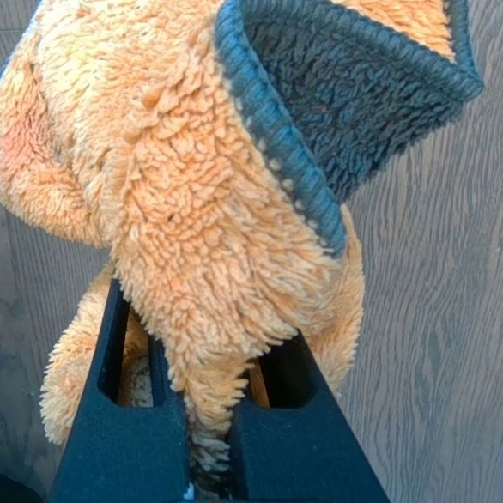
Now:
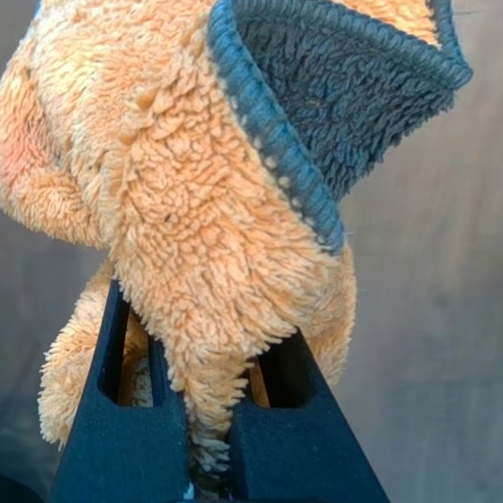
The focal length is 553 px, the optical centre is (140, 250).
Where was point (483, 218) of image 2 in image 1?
out of view
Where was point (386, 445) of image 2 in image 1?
out of view
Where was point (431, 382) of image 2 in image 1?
out of view
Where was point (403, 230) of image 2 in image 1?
out of view
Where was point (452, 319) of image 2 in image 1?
out of view
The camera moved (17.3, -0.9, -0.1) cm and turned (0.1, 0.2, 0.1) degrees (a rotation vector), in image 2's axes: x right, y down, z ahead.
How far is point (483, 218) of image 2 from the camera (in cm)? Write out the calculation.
Same point in image 1: out of view, so can't triangulate
Depth by eye: about 43.4 cm
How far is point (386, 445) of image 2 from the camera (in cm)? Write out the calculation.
Same point in image 1: out of view, so can't triangulate
Depth by eye: about 53.0 cm
